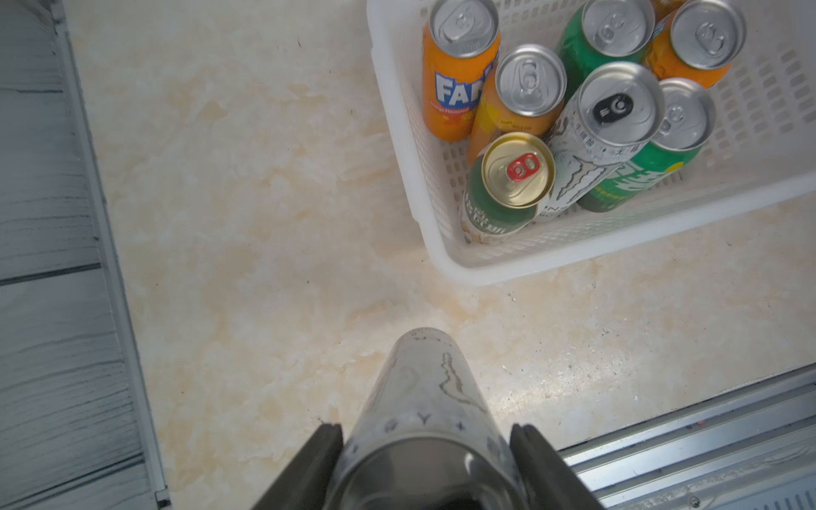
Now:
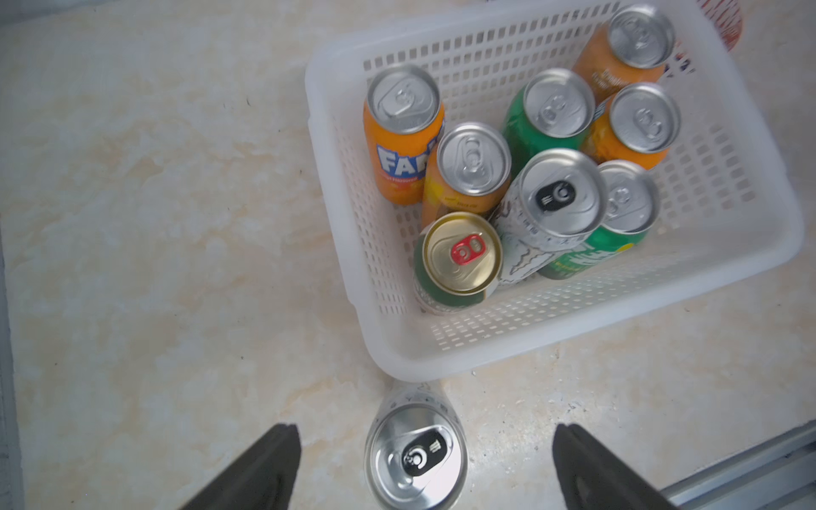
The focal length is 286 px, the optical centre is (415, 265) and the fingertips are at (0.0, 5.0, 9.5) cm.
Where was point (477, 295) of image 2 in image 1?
[531, 208]
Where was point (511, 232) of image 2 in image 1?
[565, 149]
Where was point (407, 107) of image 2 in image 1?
[467, 31]
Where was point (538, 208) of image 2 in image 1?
[595, 121]
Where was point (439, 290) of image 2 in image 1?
[496, 205]
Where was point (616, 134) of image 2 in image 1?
[675, 51]
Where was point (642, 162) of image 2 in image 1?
[701, 80]
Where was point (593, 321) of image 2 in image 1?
[637, 236]
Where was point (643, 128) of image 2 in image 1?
[704, 44]
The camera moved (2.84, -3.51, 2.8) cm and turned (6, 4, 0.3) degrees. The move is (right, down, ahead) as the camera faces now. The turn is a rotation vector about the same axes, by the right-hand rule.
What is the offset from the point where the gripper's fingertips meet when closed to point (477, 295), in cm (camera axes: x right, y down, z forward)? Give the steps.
Same point in image 1: (531, 208)
Lens distortion: small, but non-square pixels can throw off triangulation
Depth: about 19.0 cm
Right of the camera = (x - centre x) * depth / focal length = (477 - 415) * 19.0 / 286 = 4.1 cm
Down from the camera = (y - centre y) * depth / focal length = (295 - 265) * 19.0 / 286 = 2.0 cm
From the fingertips = (right, down, depth) - fingertips = (4.1, 2.0, 19.0) - (0.0, 5.0, 9.5) = (4.1, -3.0, 9.5) cm
Between the fingers? no
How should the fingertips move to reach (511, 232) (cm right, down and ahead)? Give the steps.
Same point in image 1: (565, 149)
Lens distortion: small, but non-square pixels can throw off triangulation
Depth: about 18.7 cm
Right of the camera: about 6.3 cm
Down from the camera: about -2.0 cm
From the fingertips = (right, down, depth) - fingertips = (6.3, -2.0, 18.7) - (0.0, 5.0, 9.5) = (6.3, -7.0, 9.2) cm
Between the fingers? no
